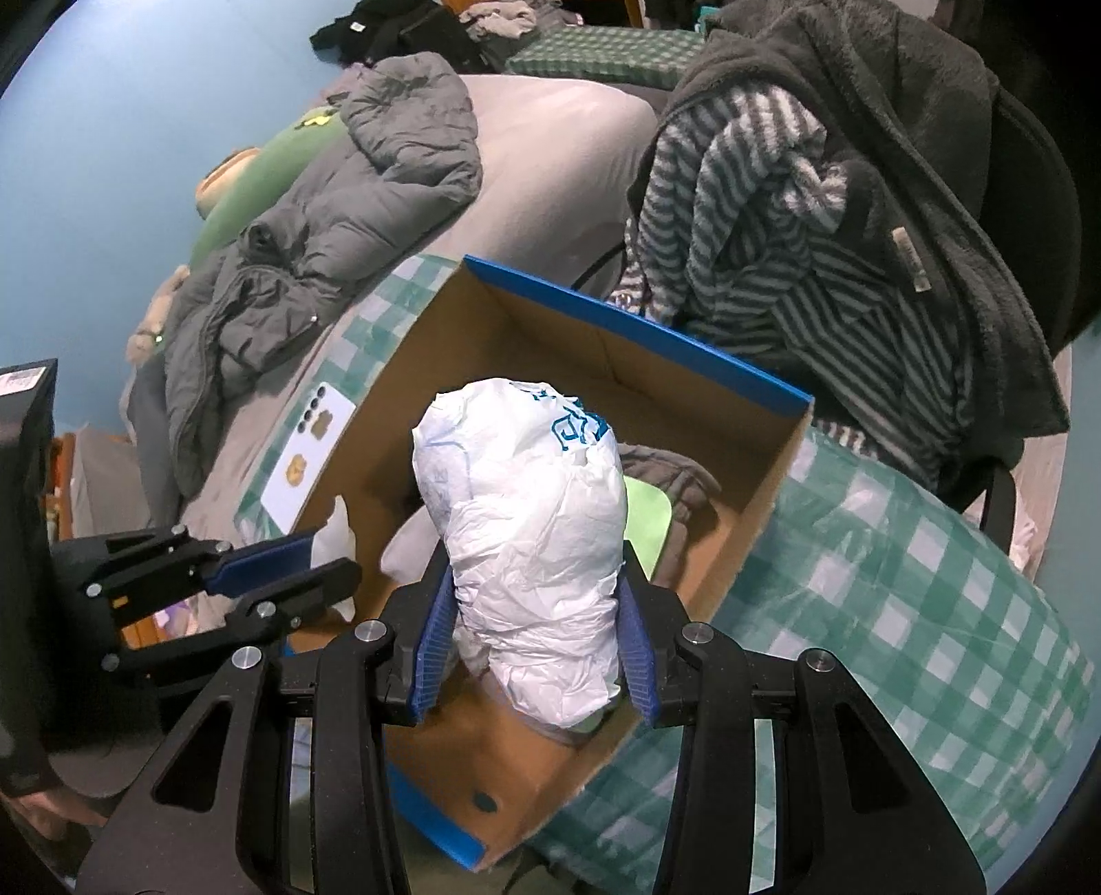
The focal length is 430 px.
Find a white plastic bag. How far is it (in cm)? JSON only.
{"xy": [517, 470], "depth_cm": 10.8}
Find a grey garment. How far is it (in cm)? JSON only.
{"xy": [407, 166], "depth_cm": 70.0}
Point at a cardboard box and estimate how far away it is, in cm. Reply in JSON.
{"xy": [479, 781], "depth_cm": 22.6}
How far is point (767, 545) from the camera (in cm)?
24.6
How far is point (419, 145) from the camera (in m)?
0.722
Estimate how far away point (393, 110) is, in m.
0.816
